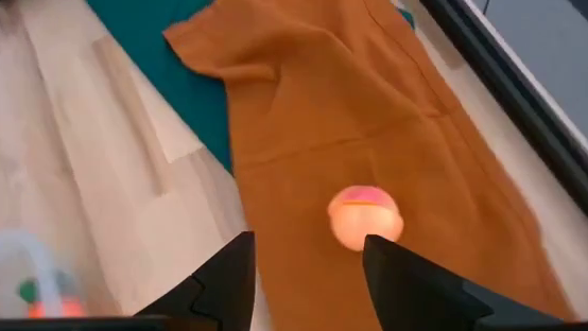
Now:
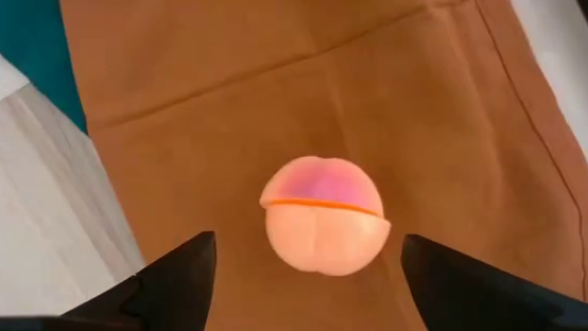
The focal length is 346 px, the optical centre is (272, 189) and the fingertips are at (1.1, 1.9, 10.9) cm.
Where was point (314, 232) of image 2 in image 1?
[359, 218]
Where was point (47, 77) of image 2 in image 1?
[214, 143]
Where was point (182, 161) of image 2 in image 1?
[284, 190]
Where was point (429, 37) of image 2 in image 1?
[422, 131]
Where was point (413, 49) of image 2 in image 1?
[414, 136]
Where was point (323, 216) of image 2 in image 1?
[363, 209]
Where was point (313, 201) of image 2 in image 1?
[358, 201]
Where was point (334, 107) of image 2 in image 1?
[371, 165]
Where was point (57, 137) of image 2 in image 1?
[214, 176]
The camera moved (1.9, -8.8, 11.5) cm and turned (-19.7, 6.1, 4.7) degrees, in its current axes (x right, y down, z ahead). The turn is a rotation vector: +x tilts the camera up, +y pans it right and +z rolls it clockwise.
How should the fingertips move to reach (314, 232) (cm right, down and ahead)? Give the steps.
Match in image 1: (359, 218)
Lens distortion: small
Without the rotation = (359, 218) rotated by (19.7, -6.1, -4.7) degrees = (320, 92)
Shift in y = 92 − 232 = -140 px
Pixels from centre = 92 − 189 = -97 px
Depth = (focal length × move down − pixels from centre × move ahead) / shift = (346 × (-8.8) − (-97) × 11.5) / (-140) = (-3044.8 − (-1115.5)) / (-140) = -1929.3 / (-140) = 13.8 cm
Right of the camera = (x − centre x) × depth / focal length = (314 − 272) × 13.8 / 346 = 1.7 cm
Down from the camera = (y − centre y) × depth / focal length = (232 − 189) × 13.8 / 346 = 1.7 cm
Offset = (right, down, depth) − fingertips = (1.7, 1.7, 13.8) − (1.1, 1.9, 10.9) = (0.6, -0.2, 2.9) cm
Between the fingers? no
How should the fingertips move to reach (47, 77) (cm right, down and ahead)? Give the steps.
Match in image 1: (214, 143)
Lens distortion: small
Without the rotation = (214, 143) rotated by (19.7, -6.1, -4.7) degrees = (156, 15)
Shift in x = 156 − 47 = 109 px
Pixels from centre = 156 − 272 = -116 px
Depth = (focal length × move right − pixels from centre × move ahead) / shift = (346 × 1.9 − (-116) × 11.5) / 109 = (657.4 − (-1334)) / 109 = 1991.4 / 109 = 18.3 cm
Right of the camera ≈ -12.1 cm
Down from the camera ≈ -6.0 cm
Offset = (right, down, depth) − fingertips = (-12.1, -6.0, 18.3) − (1.1, 1.9, 10.9) = (-13.2, -7.9, 7.4) cm
Between the fingers? no
